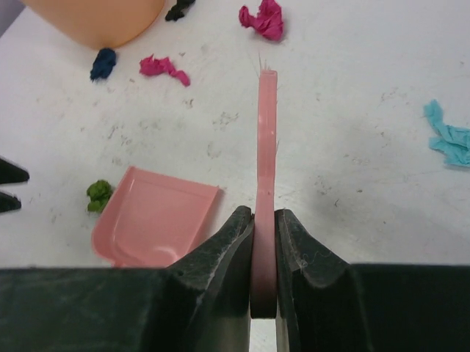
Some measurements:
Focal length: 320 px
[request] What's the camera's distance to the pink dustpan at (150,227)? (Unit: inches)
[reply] 16.1
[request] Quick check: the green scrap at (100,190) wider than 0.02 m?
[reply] yes
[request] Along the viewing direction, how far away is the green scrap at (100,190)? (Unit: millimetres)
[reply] 428
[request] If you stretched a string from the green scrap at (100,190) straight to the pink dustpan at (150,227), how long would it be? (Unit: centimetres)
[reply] 9.1
